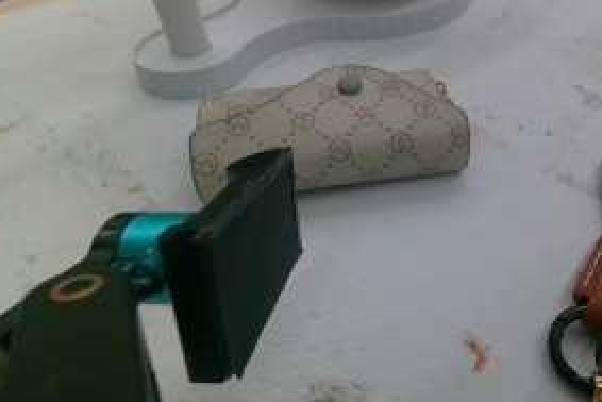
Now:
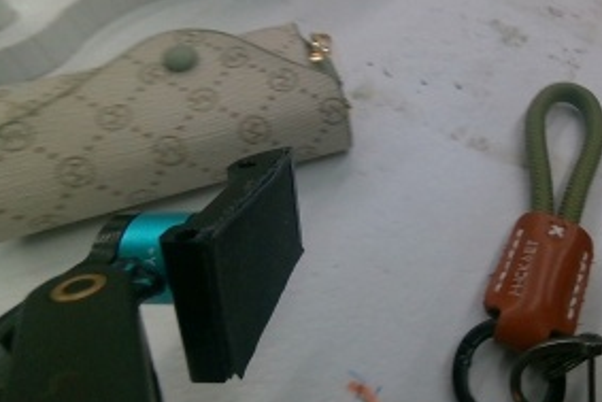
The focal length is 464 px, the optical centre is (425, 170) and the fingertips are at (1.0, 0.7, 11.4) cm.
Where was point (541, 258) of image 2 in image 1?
out of view
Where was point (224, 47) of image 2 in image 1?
[380, 81]
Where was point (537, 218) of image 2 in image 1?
out of view
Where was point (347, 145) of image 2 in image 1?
[463, 166]
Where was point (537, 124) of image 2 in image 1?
out of view
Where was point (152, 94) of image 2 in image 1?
[329, 108]
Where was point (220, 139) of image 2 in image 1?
[375, 146]
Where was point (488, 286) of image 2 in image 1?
[577, 281]
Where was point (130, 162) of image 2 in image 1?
[311, 155]
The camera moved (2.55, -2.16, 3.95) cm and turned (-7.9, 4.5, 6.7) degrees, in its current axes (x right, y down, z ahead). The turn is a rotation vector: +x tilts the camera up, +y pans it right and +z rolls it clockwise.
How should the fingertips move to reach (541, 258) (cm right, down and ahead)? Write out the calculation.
Match in image 1: out of view, so can't triangulate
Depth ≈ 12.7 cm
Right of the camera = (x − centre x) × depth / focal length = (541 − 425) × 12.7 / 464 = 3.2 cm
Down from the camera = (y − centre y) × depth / focal length = (258 − 170) × 12.7 / 464 = 2.4 cm
From the fingertips = (right, down, depth) − fingertips = (3.2, 2.4, 12.7) − (1.0, 0.7, 11.4) = (2.2, 1.7, 1.3) cm
Is that point where the fingertips would close? no
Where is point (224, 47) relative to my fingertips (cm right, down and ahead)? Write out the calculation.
Match in image 1: (380, 81)
Lens distortion: small
Without the rotation = (380, 81) rotated by (7.9, -4.5, -6.7) degrees = (326, 19)
Parallax in x = 326 − 224 = 102 px
Pixels from centre = 326 − 425 = -99 px
Depth = (focal length × move right − pixels from centre × move ahead) / parallax = (464 × 2.55 − (-99) × 3.95) / 102 = (1183.2 − (-391.05)) / 102 = 1574.25 / 102 = 15.4 cm
Right of the camera = (x − centre x) × depth / focal length = (224 − 425) × 15.4 / 464 = -6.7 cm
Down from the camera = (y − centre y) × depth / focal length = (47 − 170) × 15.4 / 464 = -4.1 cm
From the fingertips = (right, down, depth) − fingertips = (-6.7, -4.1, 15.4) − (1.0, 0.7, 11.4) = (-7.7, -4.8, 4.0) cm
Is that point where the fingertips would close? no
